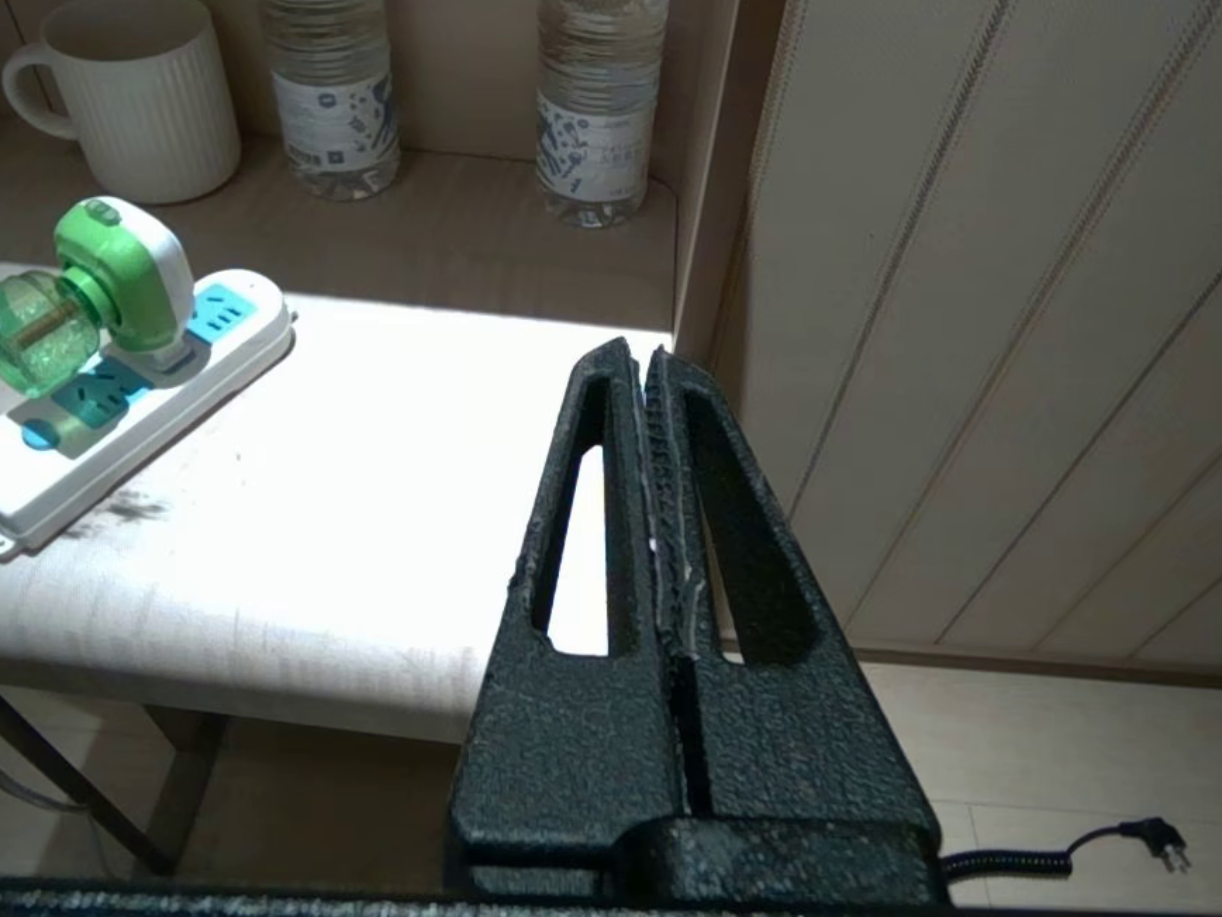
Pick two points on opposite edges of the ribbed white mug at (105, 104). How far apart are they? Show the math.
True size ≈ 13.0 cm
Edge pixels: (30, 122), (225, 76)
Apparent size = √((225 − 30)² + (122 − 76)²) = 200 px
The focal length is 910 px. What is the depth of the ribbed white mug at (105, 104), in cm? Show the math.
Distance from the camera = focal length × true size / apparent size = 910 × 13.0 / 200 = 59.1 cm
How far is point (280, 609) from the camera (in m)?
0.408
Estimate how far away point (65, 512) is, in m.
0.427
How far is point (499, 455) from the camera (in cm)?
46.0
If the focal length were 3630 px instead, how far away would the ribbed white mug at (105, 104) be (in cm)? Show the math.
Distance from the camera = focal length × true size / apparent size = 3630 × 13.0 / 200 = 235.9 cm
